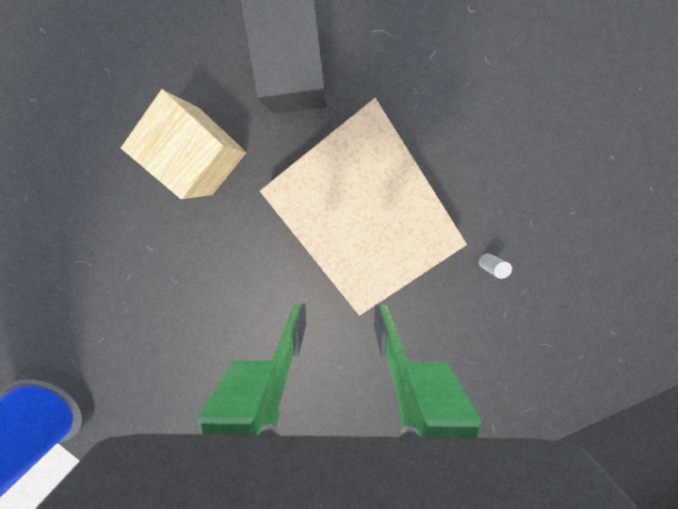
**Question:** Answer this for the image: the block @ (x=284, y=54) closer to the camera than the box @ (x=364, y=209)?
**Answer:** yes

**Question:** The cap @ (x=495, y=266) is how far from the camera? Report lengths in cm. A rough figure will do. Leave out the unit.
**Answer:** 25

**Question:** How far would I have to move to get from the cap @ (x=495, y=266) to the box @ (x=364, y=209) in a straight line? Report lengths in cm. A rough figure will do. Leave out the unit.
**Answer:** 13

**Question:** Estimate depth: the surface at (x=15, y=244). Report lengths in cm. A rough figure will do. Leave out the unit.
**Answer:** 27

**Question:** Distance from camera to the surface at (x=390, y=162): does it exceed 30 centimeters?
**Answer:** no

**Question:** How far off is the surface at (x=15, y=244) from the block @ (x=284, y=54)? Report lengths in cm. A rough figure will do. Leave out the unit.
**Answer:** 33

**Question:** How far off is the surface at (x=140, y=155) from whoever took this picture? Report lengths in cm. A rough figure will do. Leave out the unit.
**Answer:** 20

